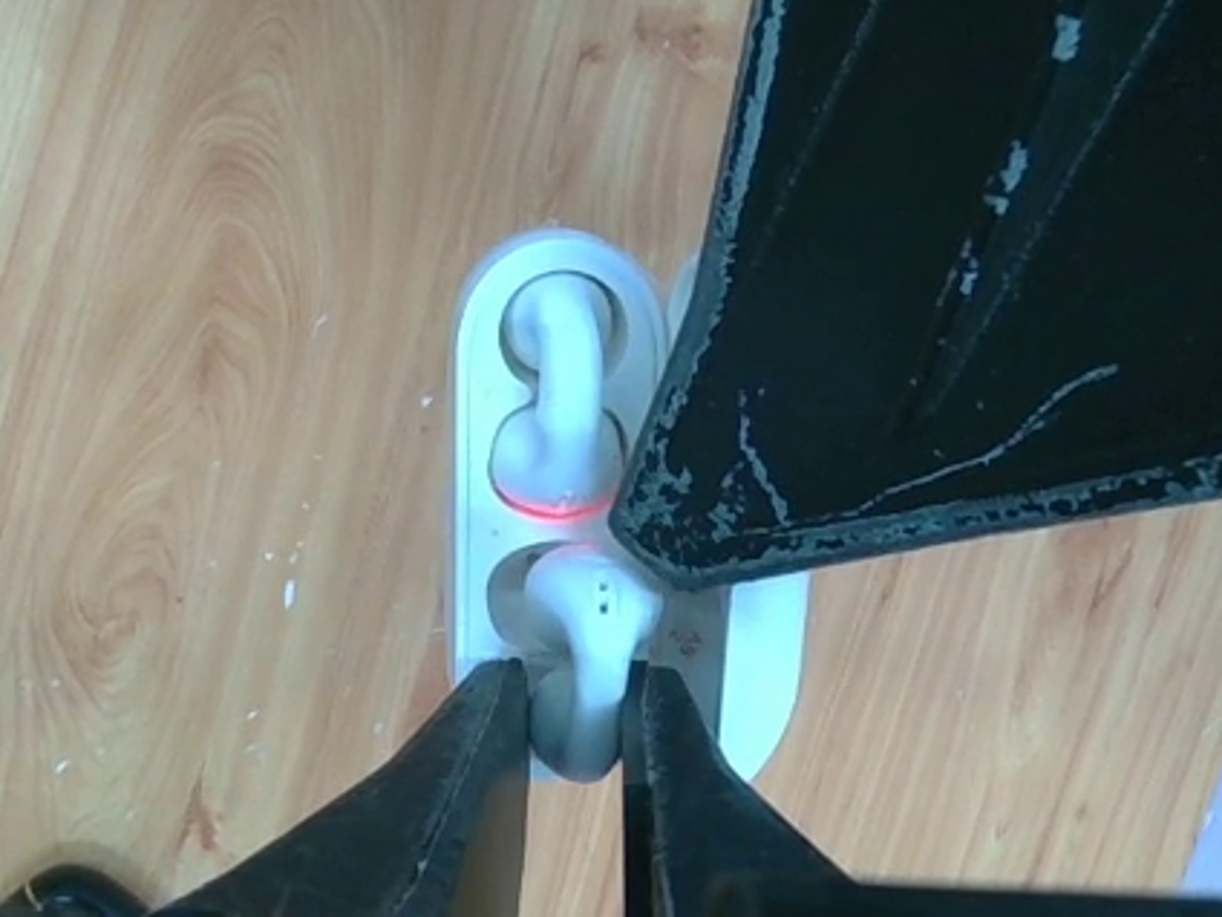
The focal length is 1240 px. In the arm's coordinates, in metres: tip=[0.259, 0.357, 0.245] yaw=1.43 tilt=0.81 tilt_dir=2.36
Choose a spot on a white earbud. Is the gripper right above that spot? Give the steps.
White earbud: pixel (554, 445)
Going straight down, the gripper lands at: (153, 434)
Offset right in the picture ≈ -0.002 m
Offset up in the picture ≈ 0.031 m
Picture right, in the arm's axes = (cos(yaw), sin(yaw)) = (cos(1.43), sin(1.43)) = (0.140, 0.990)
Picture up, in the arm's axes = (-sin(yaw), cos(yaw)) = (-0.990, 0.140)
Move = offset right × picture right + offset up × picture up = -0.002 × (0.140, 0.990) + 0.031 × (-0.990, 0.140) = (-0.031, 0.002) m
New position = tip + move = (0.259, 0.357) + (-0.031, 0.002) = (0.228, 0.359) m
Distance to move = √((-0.031)² + 0.002²) = 0.031 m
Lined up (within 0.02 m)? 0.031 ≥ 0.02, so no
